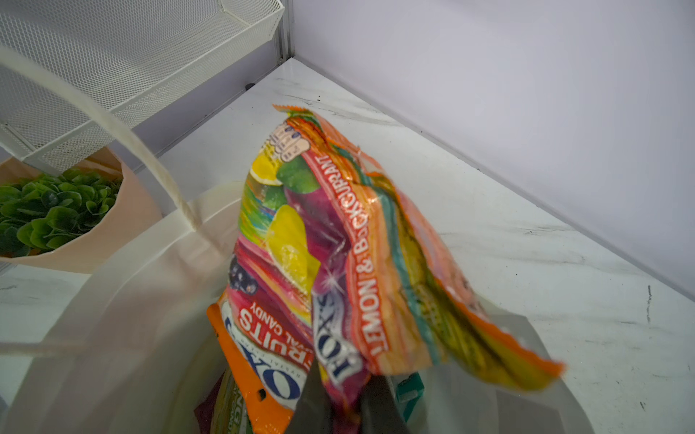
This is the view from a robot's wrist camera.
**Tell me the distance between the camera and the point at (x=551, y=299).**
15.9 inches

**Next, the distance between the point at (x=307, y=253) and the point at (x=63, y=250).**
11.6 inches

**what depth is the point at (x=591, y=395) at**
13.6 inches

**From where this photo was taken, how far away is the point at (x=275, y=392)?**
4.9 inches

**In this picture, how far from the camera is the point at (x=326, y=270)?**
2.9 inches

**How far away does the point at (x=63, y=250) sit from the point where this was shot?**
9.1 inches

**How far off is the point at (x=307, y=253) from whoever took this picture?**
3.4 inches

